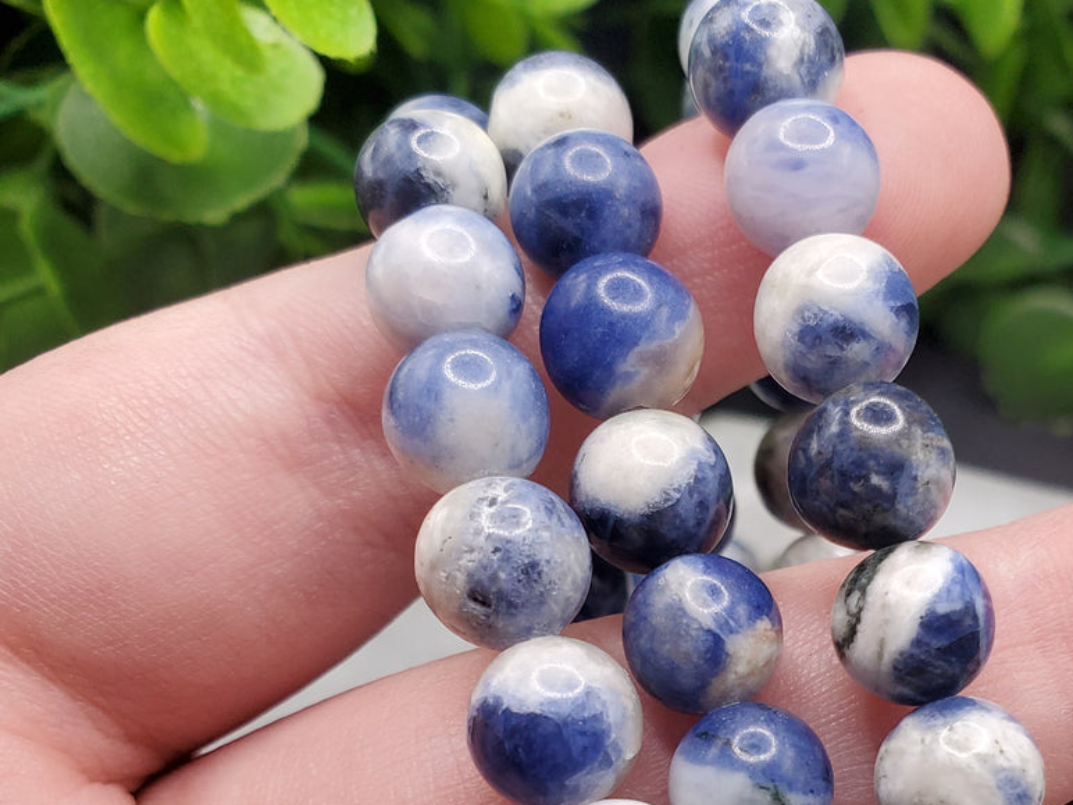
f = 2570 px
The camera is separated from the green leaf at pixel (173, 182) by 14.7 centimetres.
